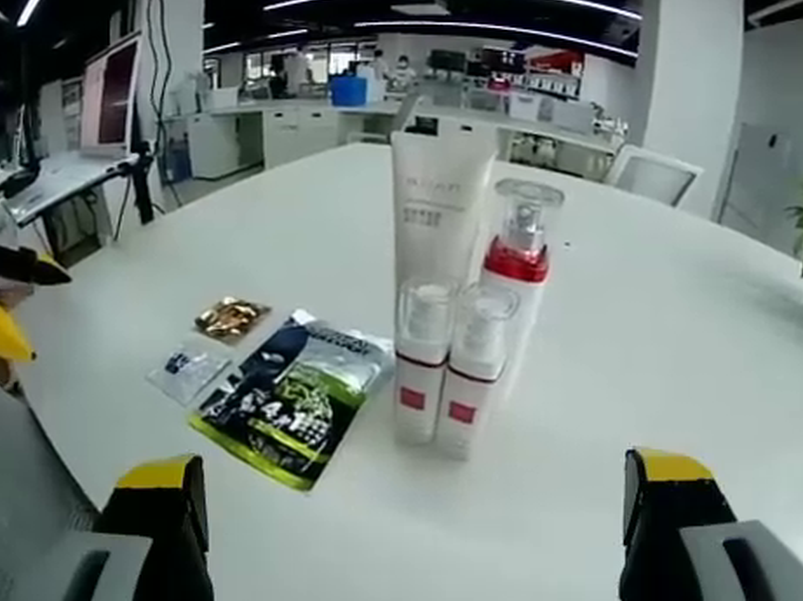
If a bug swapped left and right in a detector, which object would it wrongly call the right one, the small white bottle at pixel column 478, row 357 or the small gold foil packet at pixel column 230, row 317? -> the small gold foil packet
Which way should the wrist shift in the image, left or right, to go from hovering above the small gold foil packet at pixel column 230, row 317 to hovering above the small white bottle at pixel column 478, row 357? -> right
